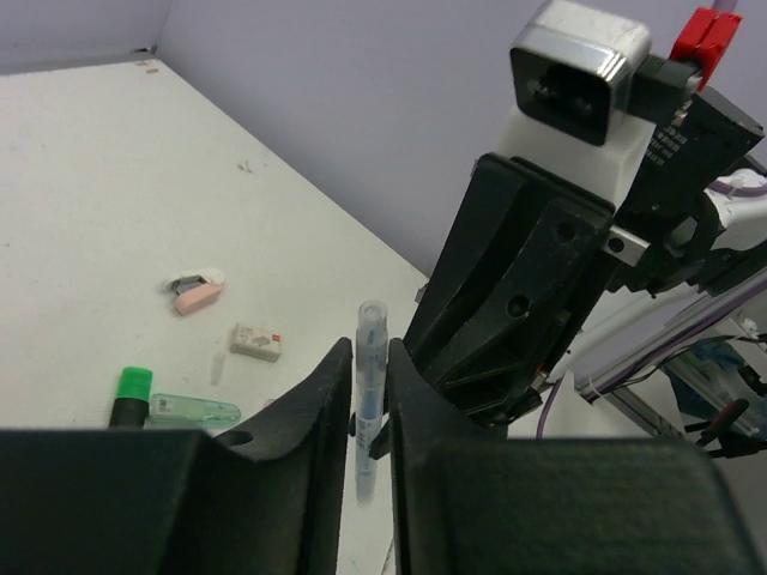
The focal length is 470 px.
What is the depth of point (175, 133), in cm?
70.3
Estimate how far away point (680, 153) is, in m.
0.217
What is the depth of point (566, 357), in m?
0.545
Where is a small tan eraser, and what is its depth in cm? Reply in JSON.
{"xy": [258, 342], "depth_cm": 52.5}
